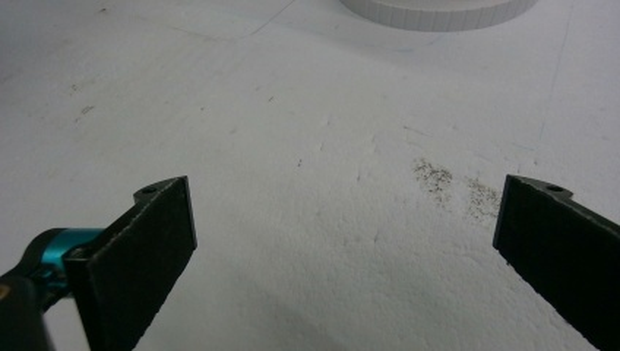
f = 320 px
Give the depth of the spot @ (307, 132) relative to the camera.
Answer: 18.3 cm.
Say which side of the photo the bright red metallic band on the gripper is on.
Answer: Left, but it's teal, not red.
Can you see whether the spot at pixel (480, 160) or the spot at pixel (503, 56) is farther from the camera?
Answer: The spot at pixel (503, 56).
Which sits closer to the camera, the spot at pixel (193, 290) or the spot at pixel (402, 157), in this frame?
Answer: The spot at pixel (193, 290).
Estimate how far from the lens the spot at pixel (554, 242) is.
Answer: 7.3 cm.
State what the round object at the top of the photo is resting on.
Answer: The round object is resting on a white, lightly textured surface.
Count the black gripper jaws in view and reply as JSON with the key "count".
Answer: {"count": 2}
